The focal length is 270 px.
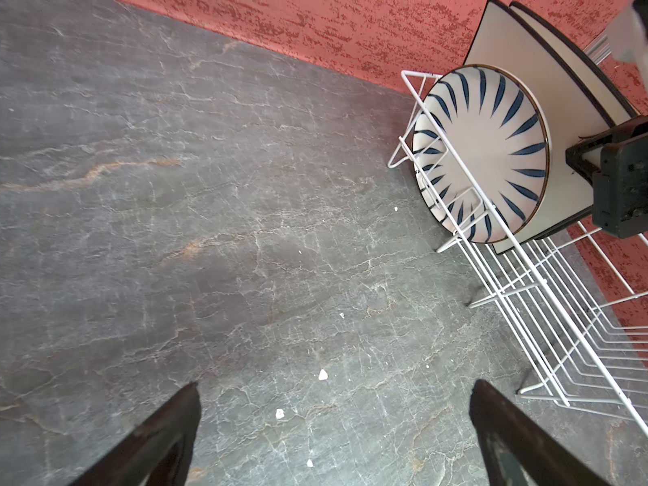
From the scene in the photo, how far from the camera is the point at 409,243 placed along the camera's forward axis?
379 mm

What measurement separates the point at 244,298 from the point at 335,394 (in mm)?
121

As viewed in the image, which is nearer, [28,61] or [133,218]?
[133,218]

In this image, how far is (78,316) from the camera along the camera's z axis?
21.8 centimetres

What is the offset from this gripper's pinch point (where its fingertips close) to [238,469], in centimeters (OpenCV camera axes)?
(-6.7, 10.9, 11.6)

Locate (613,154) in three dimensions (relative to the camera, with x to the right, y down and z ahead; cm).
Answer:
(19.1, -5.4, 17.1)

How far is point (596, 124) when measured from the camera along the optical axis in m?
0.23

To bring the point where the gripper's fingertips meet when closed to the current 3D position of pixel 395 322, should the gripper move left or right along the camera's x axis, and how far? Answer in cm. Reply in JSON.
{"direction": "right", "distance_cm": 8.0}

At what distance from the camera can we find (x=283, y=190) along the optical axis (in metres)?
0.34

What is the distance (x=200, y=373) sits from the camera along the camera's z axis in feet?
0.75

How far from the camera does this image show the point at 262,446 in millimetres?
221

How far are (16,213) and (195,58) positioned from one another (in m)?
0.28

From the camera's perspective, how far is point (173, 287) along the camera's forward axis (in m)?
0.25

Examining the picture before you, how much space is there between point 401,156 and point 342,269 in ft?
0.80

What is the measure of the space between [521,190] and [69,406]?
1.404 feet

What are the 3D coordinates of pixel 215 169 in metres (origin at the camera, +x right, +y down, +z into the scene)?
(-0.124, -0.079, 0.319)

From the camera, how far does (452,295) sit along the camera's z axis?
36.5 centimetres

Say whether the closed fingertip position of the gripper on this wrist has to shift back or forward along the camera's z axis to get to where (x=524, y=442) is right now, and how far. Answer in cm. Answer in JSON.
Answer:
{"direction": "back", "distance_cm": 2.8}

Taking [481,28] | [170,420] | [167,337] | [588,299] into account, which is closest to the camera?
[170,420]

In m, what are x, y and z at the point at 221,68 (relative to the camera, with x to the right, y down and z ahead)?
(-0.145, -0.234, 0.397)

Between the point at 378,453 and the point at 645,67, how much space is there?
1.093 feet

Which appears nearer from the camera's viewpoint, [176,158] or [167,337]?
[167,337]

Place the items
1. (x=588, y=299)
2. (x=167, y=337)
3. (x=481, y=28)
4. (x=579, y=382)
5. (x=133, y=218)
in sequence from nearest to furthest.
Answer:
(x=167, y=337)
(x=133, y=218)
(x=481, y=28)
(x=579, y=382)
(x=588, y=299)

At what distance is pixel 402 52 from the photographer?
522 millimetres

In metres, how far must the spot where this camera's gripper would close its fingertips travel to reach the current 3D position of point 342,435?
0.19

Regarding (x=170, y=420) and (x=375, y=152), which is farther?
(x=375, y=152)

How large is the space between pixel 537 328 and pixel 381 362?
11.04 inches
